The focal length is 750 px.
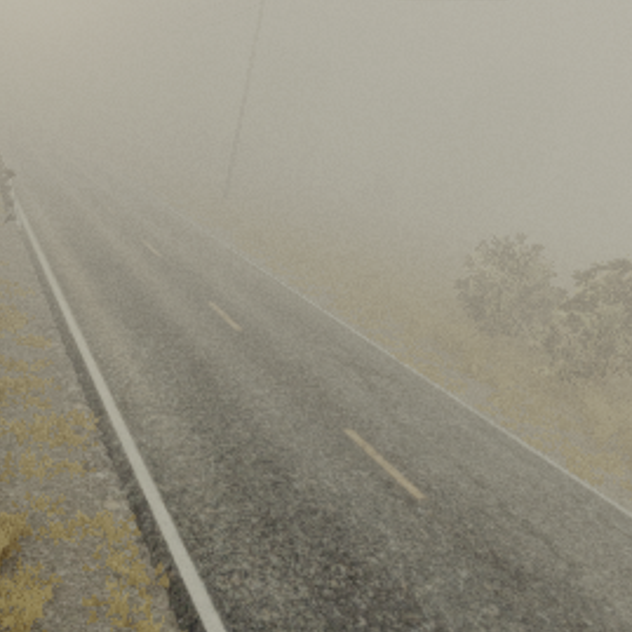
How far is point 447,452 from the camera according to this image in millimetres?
12176

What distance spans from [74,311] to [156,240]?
32.6ft

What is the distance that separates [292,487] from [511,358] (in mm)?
11524

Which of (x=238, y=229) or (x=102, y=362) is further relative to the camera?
(x=238, y=229)

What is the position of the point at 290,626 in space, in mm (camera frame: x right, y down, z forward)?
(-261, 2960, 7066)

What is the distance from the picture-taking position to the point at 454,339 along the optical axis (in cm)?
1987

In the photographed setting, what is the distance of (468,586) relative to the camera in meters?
8.33

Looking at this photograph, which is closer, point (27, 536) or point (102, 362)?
point (27, 536)

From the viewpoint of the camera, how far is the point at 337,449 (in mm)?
11250

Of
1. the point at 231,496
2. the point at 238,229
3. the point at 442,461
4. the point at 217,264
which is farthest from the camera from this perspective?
the point at 238,229

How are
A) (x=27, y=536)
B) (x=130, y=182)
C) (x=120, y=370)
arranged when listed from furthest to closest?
1. (x=130, y=182)
2. (x=120, y=370)
3. (x=27, y=536)

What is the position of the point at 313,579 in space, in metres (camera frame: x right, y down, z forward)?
(-0.04, 2.79, 7.88)

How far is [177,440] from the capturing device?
10.5 meters

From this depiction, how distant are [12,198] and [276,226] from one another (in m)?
12.5

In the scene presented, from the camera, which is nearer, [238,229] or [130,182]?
[238,229]

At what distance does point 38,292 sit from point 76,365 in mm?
4885

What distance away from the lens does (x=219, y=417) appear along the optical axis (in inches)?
457

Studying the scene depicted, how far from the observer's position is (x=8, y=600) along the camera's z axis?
6197 millimetres
